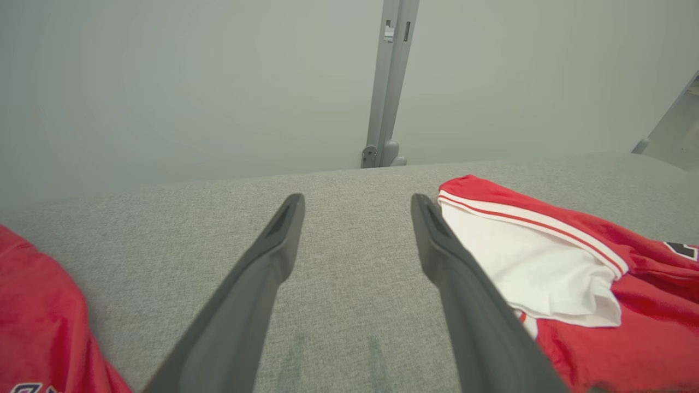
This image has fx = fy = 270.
Based on this photo, what's the distance between point (x=604, y=184) and point (x=353, y=158) (cm)? Number only.
45.5
nearer the camera? point (x=348, y=197) or point (x=516, y=68)
point (x=348, y=197)
Give the depth of point (x=612, y=58) relative to the camera. Answer in cm. Number only.
64.7
How far into the scene is point (x=604, y=184), counting from the camera (cm)? Number only.
35.6
what is distance of point (x=353, y=158) to the camera
Answer in cm. Number only.
64.9
Compute the depth difference, point (x=265, y=76) minus point (x=313, y=219). Answer in cm. Number only.
23.2
Can you estimate how far point (x=612, y=58) is from point (x=265, y=76) (cm)? Number only.
85.1
How distant is point (x=348, y=197) from point (x=516, y=68) (cm)? Number only.
58.3
